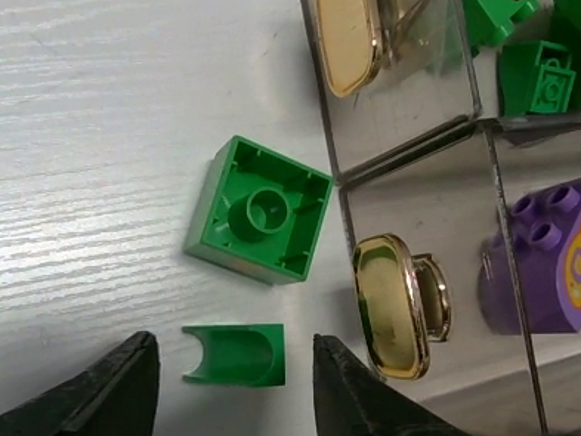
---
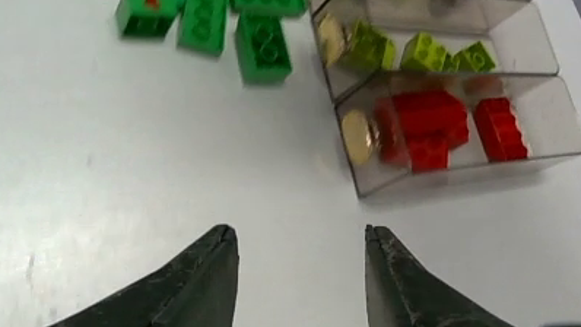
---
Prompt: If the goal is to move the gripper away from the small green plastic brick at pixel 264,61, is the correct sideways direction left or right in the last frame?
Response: right

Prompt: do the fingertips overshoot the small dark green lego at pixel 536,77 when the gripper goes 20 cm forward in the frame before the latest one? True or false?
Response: true

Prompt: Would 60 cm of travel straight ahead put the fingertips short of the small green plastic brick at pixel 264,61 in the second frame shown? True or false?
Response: false

